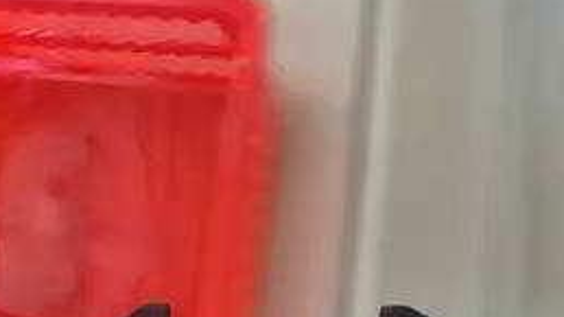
how much deeper in the frame is the spot at pixel [398, 219] than the spot at pixel [263, 49]
Use m.
=> 0.188 m
Which is closer: the spot at pixel [477, 167], the spot at pixel [357, 189]?
=> the spot at pixel [357, 189]
Work out how far the spot at pixel [75, 217] is from the camera's viewpoint. Use m.
=> 0.217 m
What's the range from the camera to the spot at pixel [451, 57], in m?
=> 0.335 m
The spot at pixel [75, 217] from the spot at pixel [451, 57], distance, in m?
=> 0.195 m
Guess how far the spot at pixel [512, 112] is from the lens. Use m.
=> 0.325 m
